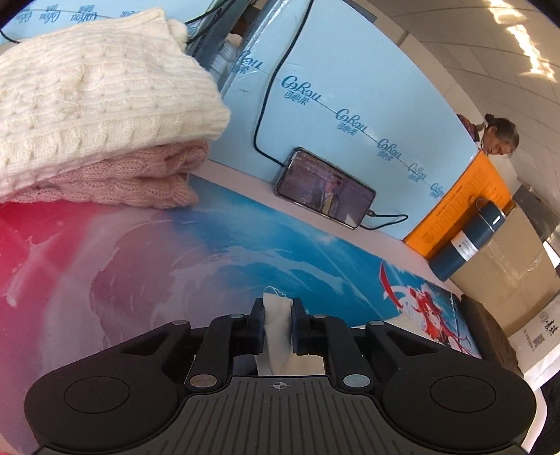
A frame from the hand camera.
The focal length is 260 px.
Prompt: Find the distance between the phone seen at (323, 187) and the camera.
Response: 38.0cm

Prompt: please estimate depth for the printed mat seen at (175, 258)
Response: 18.8cm

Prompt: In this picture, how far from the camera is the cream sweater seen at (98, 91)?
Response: 12.7cm

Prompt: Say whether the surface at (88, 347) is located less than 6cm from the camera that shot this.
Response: No

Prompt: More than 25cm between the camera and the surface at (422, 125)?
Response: Yes

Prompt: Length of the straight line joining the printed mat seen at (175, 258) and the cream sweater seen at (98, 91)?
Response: 14.1cm

